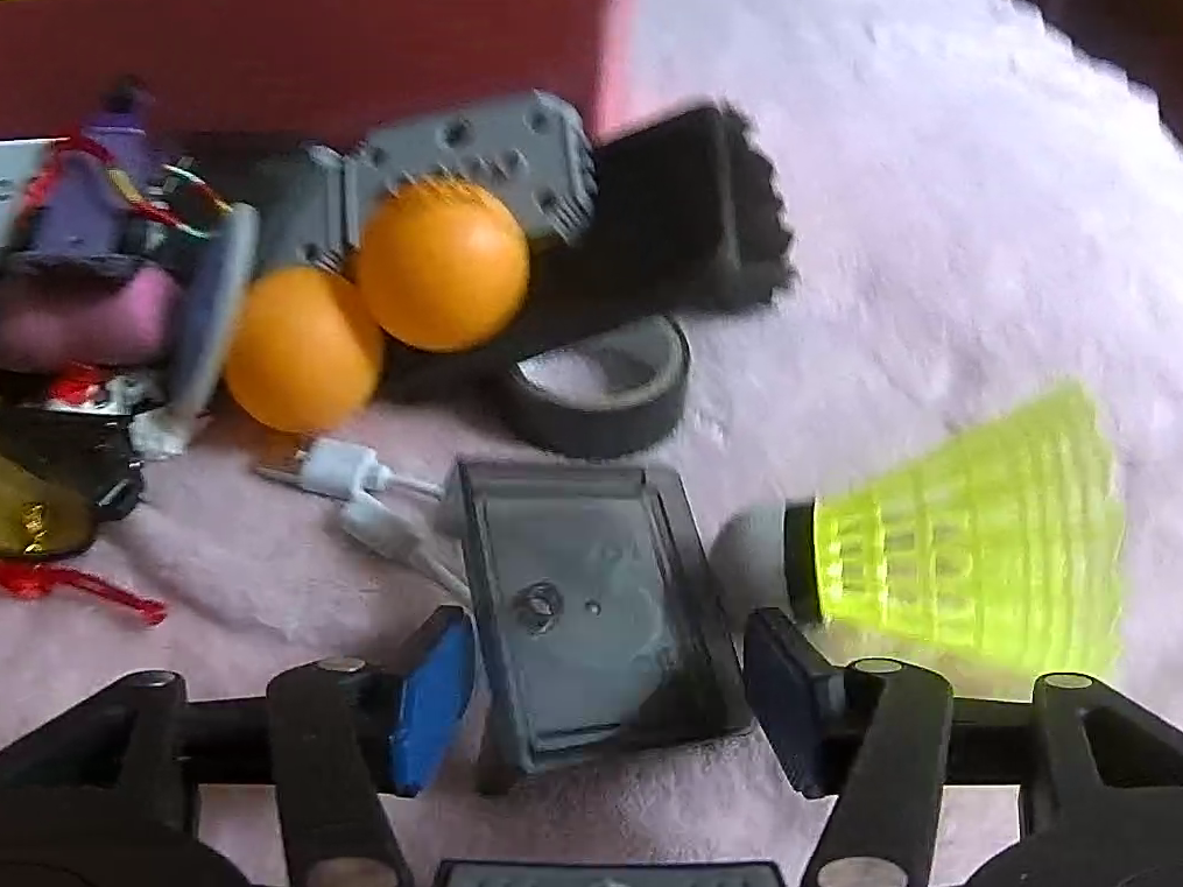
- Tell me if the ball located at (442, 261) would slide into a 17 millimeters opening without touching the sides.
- no
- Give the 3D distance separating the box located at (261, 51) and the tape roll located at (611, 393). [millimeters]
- 138 millimeters
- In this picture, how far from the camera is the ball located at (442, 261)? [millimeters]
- 183 millimeters
